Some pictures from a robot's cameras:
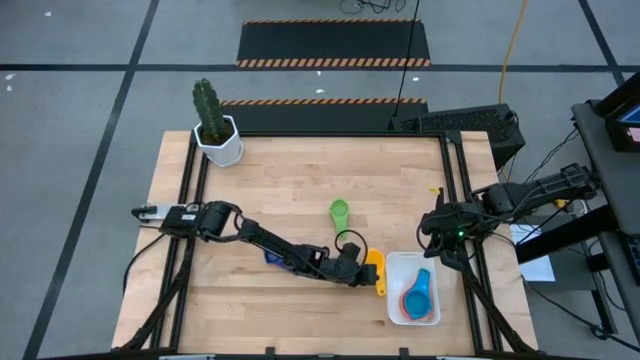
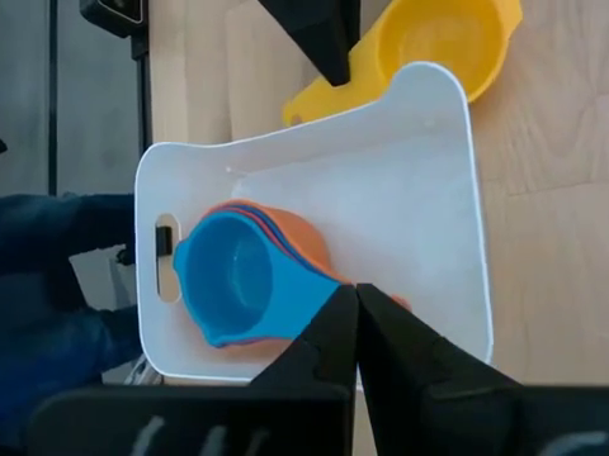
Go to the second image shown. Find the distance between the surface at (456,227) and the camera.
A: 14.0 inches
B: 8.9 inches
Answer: B
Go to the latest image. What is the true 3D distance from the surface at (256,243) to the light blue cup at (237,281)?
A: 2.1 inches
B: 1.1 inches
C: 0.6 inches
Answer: B
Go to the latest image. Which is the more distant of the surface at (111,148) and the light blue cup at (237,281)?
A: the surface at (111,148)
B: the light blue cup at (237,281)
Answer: A
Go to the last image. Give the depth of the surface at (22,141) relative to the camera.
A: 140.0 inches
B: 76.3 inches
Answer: B
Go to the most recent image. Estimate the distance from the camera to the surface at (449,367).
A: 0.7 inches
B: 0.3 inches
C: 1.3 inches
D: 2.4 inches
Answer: D
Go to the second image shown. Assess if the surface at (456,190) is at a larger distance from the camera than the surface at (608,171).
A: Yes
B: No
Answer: A
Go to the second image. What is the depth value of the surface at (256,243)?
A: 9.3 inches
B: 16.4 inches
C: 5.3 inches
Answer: A
